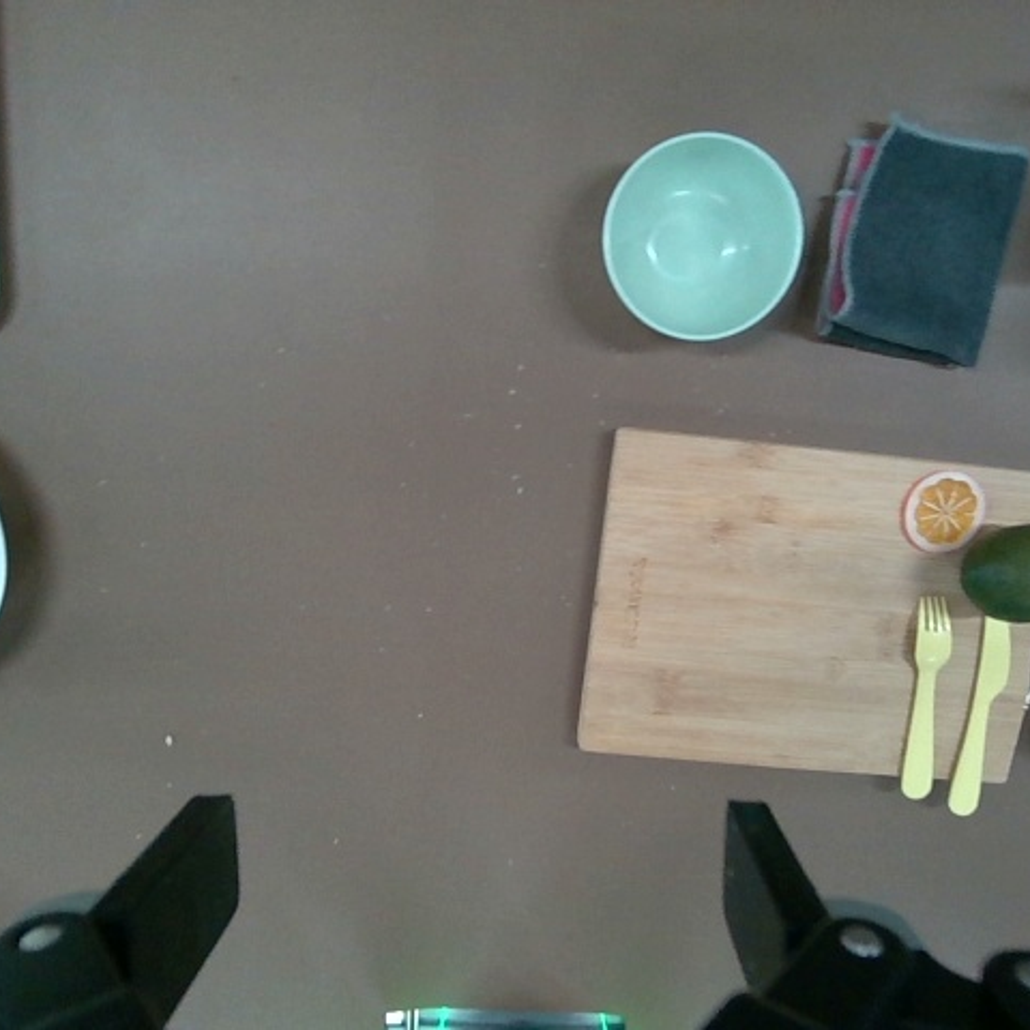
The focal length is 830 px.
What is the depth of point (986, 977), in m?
0.098
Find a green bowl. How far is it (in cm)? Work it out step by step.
Pixel: (702, 234)
Edges: (702, 134), (702, 340)
Size in pixels = 340 - 134 = 206 px
Actual size: about 12.1 cm
Depth = focal length * actual size / size in pixels = 830 * 12.1 / 206 = 48.8 cm
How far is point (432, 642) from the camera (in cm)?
60.6
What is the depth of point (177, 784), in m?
0.627
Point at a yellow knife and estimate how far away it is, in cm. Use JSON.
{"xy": [994, 666], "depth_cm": 59.8}
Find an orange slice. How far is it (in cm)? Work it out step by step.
Pixel: (947, 505)
Edges: (902, 511), (983, 511)
Size in pixels = 983 - 902 = 81 px
Actual size: about 5.7 cm
Depth = focal length * actual size / size in pixels = 830 * 5.7 / 81 = 58.4 cm
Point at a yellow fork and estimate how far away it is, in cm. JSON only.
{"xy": [932, 616], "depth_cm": 58.6}
